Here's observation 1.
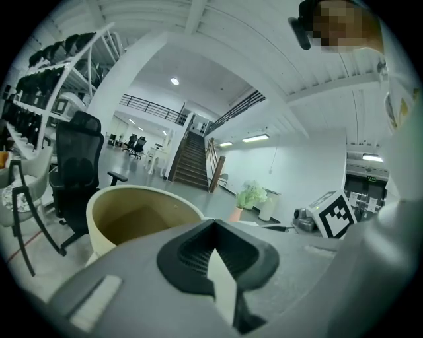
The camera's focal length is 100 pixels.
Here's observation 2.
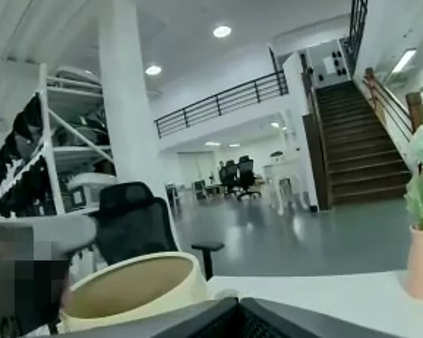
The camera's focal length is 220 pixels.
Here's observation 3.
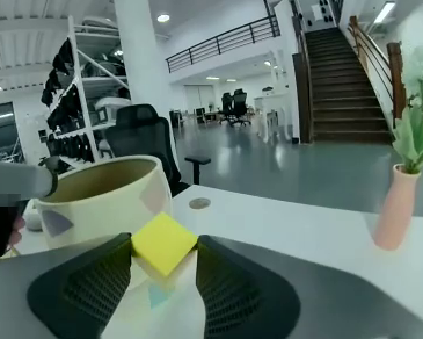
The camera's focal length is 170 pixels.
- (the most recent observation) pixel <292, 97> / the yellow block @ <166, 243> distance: 2.8 m
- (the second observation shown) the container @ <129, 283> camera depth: 0.3 m
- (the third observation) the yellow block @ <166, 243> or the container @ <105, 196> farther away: the container
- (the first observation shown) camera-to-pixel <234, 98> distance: 5.2 m
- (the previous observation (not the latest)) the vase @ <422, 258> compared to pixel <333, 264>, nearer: the vase @ <422, 258>
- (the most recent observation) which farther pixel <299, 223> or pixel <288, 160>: pixel <288, 160>
